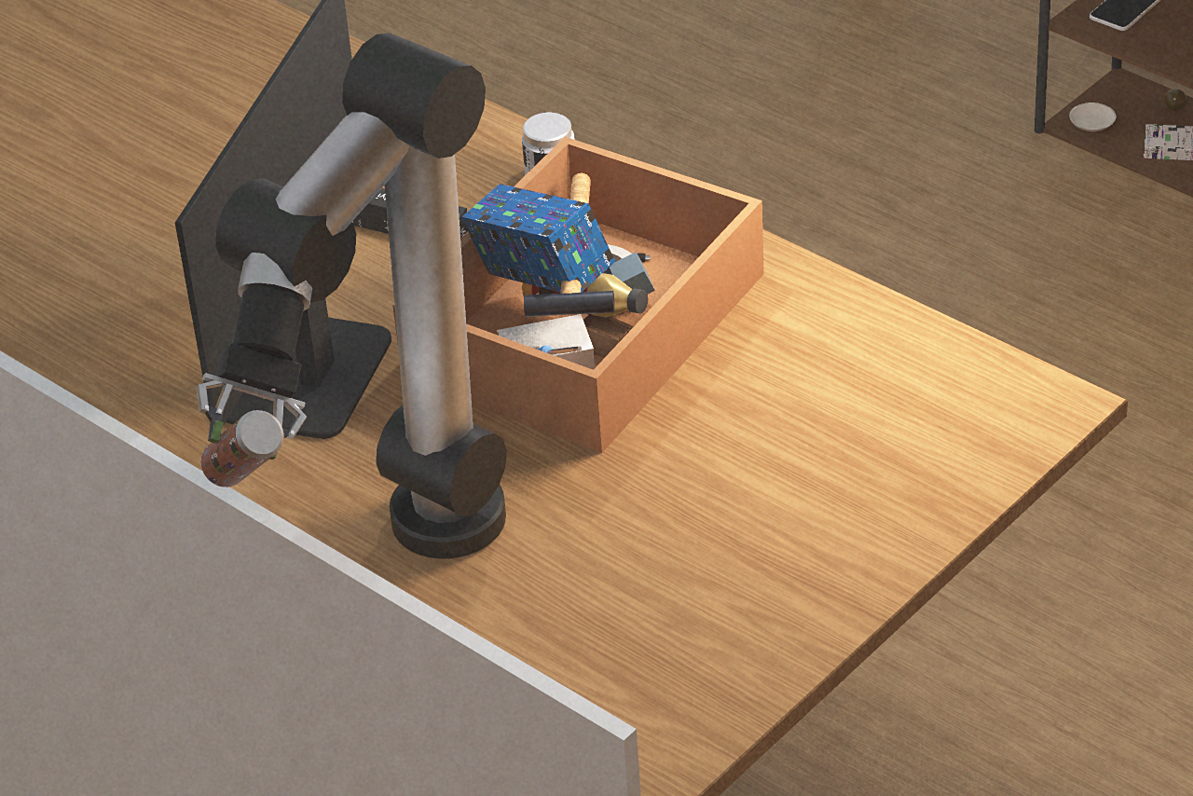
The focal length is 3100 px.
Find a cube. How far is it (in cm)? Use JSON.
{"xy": [632, 273], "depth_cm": 395.7}
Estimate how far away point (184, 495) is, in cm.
353.9
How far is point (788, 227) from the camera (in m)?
5.524
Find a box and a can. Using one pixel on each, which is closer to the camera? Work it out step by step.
Box: at (538, 238), depth ≈ 382.6 cm
Can: at (242, 448), depth ≈ 326.1 cm
Compare the depths: 326.1 < 382.6
Closer to the camera: can
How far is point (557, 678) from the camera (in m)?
3.519
